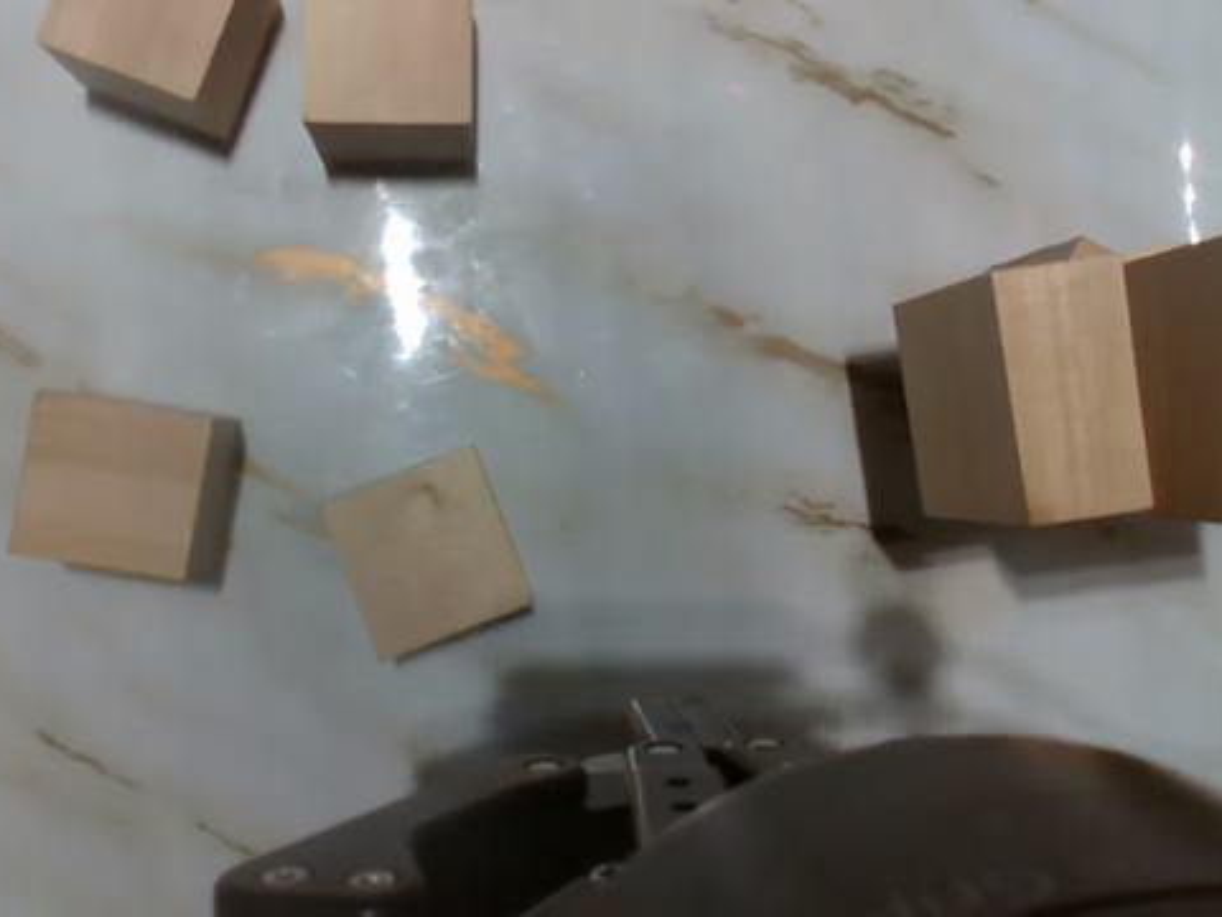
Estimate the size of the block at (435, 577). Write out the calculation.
Actual span: about 4.9 cm
Endpoints: (397, 476), (457, 636)
Apparent span = sqrt((457 - 397)^2 + (636 - 476)^2) = 171 px
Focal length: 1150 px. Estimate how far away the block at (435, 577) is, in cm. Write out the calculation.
Depth = focal length * actual span / apparent span = 1150 * 4.9 / 171 = 33.0 cm
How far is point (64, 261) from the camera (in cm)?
37.7
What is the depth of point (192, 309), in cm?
37.8
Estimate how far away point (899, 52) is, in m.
0.382
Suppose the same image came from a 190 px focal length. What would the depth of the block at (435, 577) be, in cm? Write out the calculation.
Depth = focal length * actual span / apparent span = 190 * 4.9 / 171 = 5.4 cm
